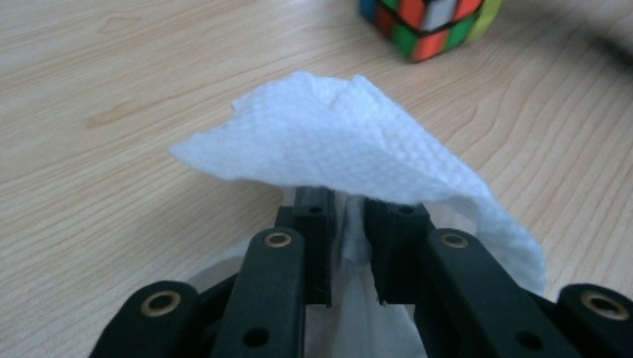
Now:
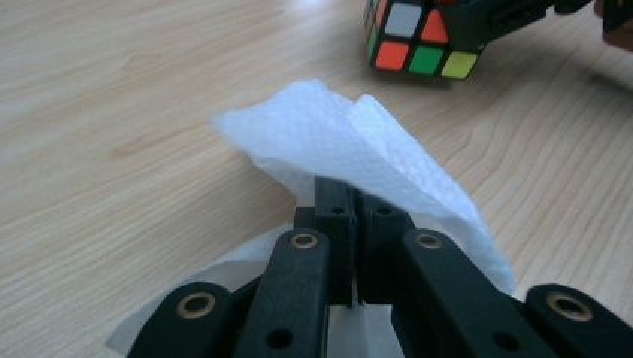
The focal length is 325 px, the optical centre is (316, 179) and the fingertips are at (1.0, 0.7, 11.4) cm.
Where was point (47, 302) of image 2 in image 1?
[9, 285]
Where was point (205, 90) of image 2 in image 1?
[190, 56]
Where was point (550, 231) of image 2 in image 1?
[560, 209]
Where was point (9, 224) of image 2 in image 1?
out of view
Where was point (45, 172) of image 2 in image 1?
[8, 142]
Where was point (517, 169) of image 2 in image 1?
[525, 144]
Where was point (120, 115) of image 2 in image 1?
[95, 81]
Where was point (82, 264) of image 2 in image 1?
[51, 243]
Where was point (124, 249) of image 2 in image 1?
[99, 227]
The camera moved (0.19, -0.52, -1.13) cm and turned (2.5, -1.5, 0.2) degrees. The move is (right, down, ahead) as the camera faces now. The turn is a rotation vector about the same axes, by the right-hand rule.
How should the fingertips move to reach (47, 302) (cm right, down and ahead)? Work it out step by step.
Same point in image 1: (9, 285)
Lens distortion: small
Without the rotation = (9, 285) rotated by (-2.5, 1.5, -0.2) degrees = (21, 299)
Disparity in x = 21 - 47 = -26 px
Pixels from centre = 21 - 316 = -295 px
Depth = (focal length * move right - pixels from centre * move ahead) / disparity = (325 * 0.19 - (-295) * (-1.13)) / (-26) = (61.75 - 333.35) / (-26) = -271.6 / (-26) = 10.4 cm
Right of the camera = (x - centre x) * depth / focal length = (47 - 316) * 10.4 / 325 = -8.6 cm
Down from the camera = (y - centre y) * depth / focal length = (302 - 179) * 10.4 / 325 = 3.9 cm
Offset = (right, down, depth) - fingertips = (-8.6, 3.9, 10.4) - (1.0, 0.7, 11.4) = (-9.6, 3.2, -1.0) cm
Would the fingertips close on that exact spot? no
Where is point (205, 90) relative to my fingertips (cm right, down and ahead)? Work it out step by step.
Same point in image 1: (190, 56)
Lens distortion: small
Without the rotation = (190, 56) rotated by (-2.5, 1.5, -0.2) degrees = (201, 73)
Disparity in y = 73 - 90 = -17 px
Pixels from centre = 73 - 179 = -106 px
Depth = (focal length * move down - pixels from centre * move ahead) / disparity = (325 * (-0.52) - (-106) * (-1.13)) / (-17) = (-169 - 119.78) / (-17) = -288.78 / (-17) = 17.0 cm
Right of the camera = (x - centre x) * depth / focal length = (205 - 316) * 17.0 / 325 = -5.8 cm
Down from the camera = (y - centre y) * depth / focal length = (90 - 179) * 17.0 / 325 = -4.7 cm
Offset = (right, down, depth) - fingertips = (-5.8, -4.7, 17.0) - (1.0, 0.7, 11.4) = (-6.8, -5.4, 5.6) cm
Would the fingertips close on that exact spot? no
